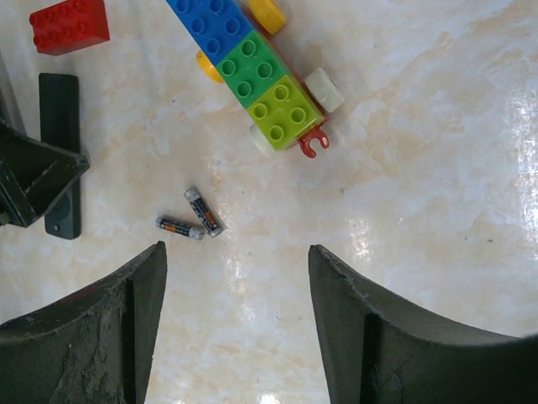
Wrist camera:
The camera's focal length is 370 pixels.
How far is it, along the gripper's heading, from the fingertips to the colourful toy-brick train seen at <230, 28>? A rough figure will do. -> 5in
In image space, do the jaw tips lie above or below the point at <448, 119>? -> below
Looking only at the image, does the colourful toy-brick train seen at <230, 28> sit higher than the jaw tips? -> yes
